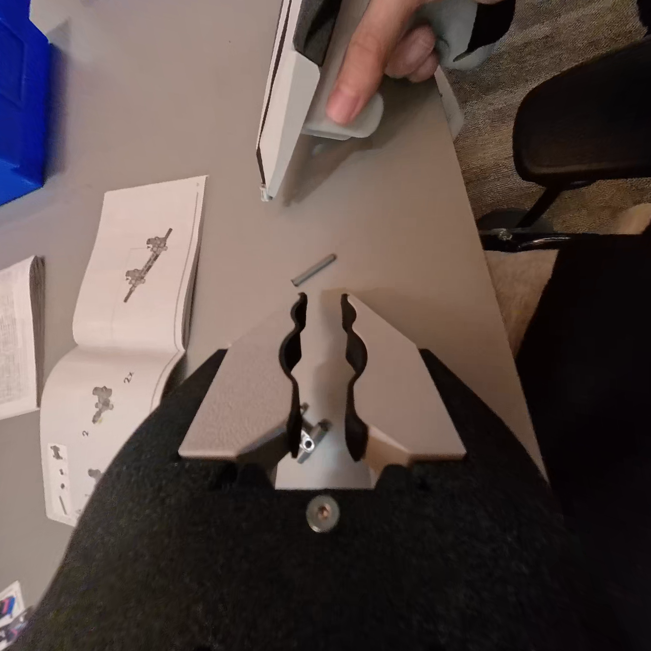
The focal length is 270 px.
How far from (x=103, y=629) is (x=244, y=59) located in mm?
314

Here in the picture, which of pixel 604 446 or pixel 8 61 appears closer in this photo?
pixel 604 446

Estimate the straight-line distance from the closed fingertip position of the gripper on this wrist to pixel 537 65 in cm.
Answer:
129.7

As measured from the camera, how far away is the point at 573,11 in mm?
874

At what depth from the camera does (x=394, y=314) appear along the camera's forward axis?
0.157m

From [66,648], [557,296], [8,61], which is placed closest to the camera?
[66,648]

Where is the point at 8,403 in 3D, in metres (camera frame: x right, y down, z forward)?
(-0.265, 0.066, 0.229)

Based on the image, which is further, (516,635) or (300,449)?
(300,449)

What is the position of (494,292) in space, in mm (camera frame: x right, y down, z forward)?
(90, -18, 145)

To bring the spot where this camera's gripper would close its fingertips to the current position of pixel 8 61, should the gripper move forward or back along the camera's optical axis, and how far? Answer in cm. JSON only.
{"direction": "forward", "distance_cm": 9.1}

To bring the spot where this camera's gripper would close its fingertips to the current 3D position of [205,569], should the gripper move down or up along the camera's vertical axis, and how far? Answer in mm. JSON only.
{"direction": "down", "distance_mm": 53}

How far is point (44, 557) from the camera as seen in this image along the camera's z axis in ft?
0.650

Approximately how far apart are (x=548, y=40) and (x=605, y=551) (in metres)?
1.411

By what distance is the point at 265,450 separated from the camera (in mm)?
67

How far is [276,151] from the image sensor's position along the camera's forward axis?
14.5 cm

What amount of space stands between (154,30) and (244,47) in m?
0.112

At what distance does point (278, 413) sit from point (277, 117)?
143 mm

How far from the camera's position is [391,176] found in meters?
0.170

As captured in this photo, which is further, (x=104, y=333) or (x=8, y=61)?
(x=8, y=61)

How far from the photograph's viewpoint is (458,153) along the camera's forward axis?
908 millimetres

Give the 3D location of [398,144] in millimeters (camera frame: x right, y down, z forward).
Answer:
(46, -114, 172)

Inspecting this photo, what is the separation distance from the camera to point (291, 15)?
0.123 meters

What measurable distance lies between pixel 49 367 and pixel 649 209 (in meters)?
0.462

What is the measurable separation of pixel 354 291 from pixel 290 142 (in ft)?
0.282

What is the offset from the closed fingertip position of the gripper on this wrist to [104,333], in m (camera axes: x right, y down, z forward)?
(-0.168, 0.020, 0.056)

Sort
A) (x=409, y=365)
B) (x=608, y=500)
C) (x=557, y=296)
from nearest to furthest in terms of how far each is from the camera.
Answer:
(x=409, y=365) < (x=608, y=500) < (x=557, y=296)

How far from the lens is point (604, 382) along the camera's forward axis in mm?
132
